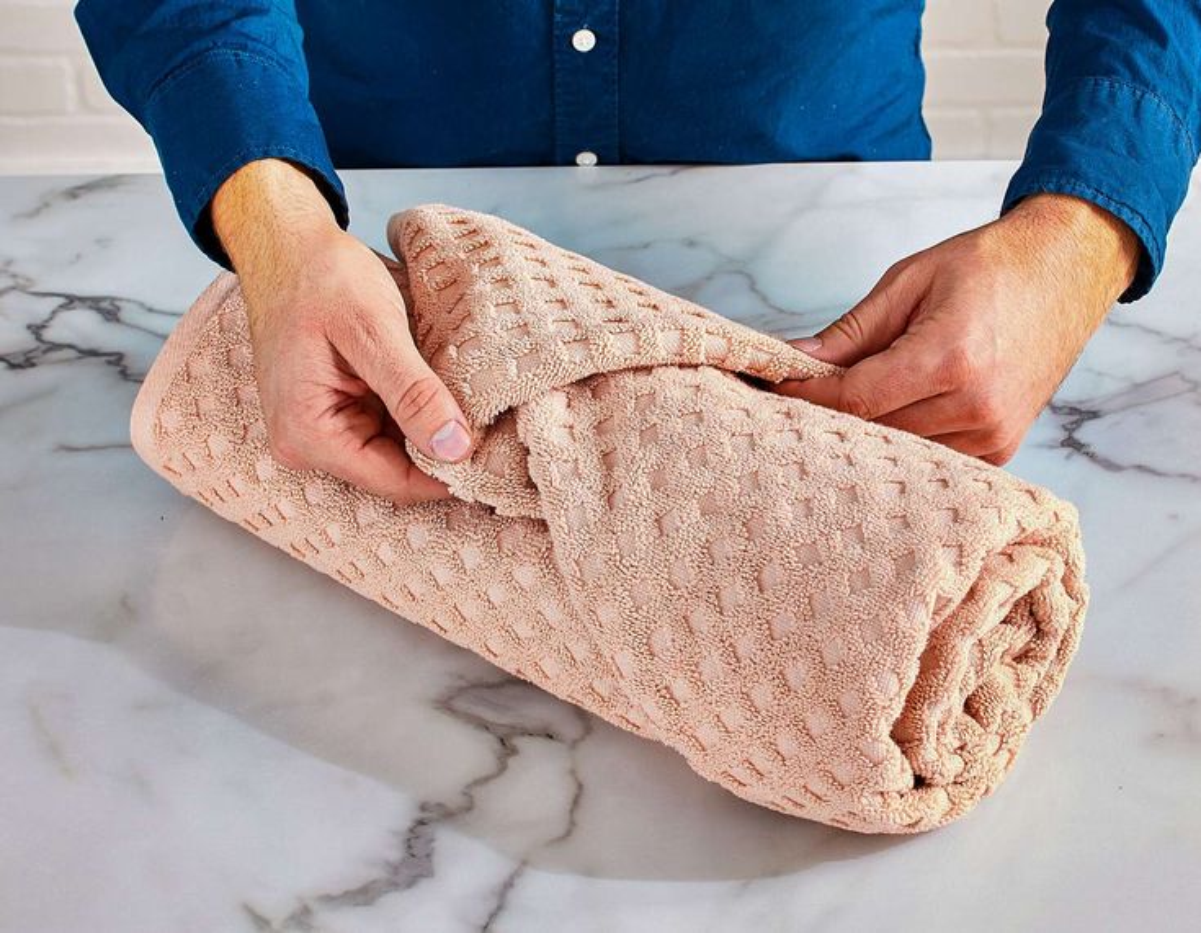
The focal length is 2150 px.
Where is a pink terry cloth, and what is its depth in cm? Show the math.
Location: (669, 531)
Edge pixels: (178, 329), (1054, 695)
Size in pixels = sqrt((1054 - 178)^2 + (695 - 329)^2) = 949 px
Real size ≈ 38.0 cm
Distance = focal length * real size / size in pixels = 2150 * 38.0 / 949 = 86.1 cm
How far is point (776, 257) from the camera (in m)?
1.183
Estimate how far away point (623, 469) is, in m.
0.864
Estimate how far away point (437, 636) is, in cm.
95.2
